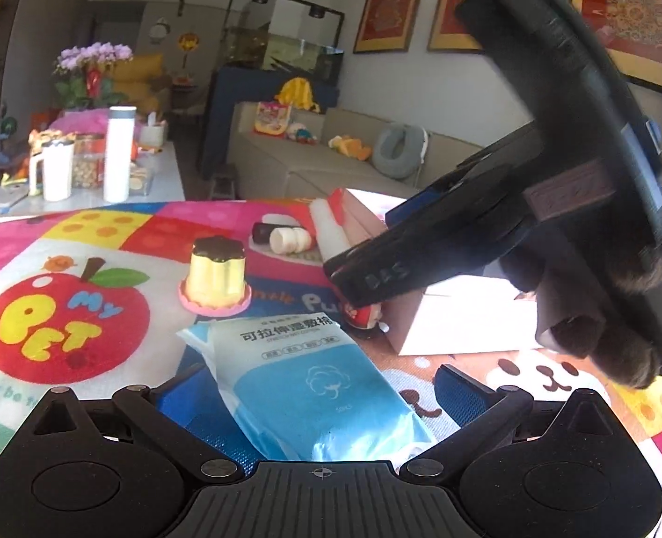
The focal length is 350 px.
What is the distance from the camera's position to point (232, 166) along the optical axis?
2239 mm

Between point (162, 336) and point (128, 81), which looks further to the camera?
point (128, 81)

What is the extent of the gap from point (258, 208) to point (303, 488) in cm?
43.2

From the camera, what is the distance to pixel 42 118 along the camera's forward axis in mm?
2609

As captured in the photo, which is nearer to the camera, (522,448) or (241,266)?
(522,448)

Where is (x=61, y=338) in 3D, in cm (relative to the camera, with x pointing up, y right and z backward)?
(-4.2, -16.8, -16.8)

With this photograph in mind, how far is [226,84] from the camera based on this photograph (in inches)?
87.51

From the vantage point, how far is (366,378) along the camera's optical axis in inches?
5.70

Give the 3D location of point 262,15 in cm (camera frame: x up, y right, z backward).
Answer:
(324.0, -83.9, -353.8)

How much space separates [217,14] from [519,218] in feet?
20.178

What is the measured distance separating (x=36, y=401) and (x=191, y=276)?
0.454 ft

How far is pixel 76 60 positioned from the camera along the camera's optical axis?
102.3cm

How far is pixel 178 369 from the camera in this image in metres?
0.182

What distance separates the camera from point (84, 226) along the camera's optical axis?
29.6 centimetres

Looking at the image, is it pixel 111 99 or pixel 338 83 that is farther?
pixel 338 83

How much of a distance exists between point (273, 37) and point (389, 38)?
1.003m

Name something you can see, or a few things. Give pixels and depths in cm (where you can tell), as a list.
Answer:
- blue wet-wipe pack [316, 384]: 13.8 cm
- pudding toy [216, 272]: 22.9 cm
- colourful mat [63, 328]: 17.6 cm
- doll [362, 314]

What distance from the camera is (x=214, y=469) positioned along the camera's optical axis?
0.058 m
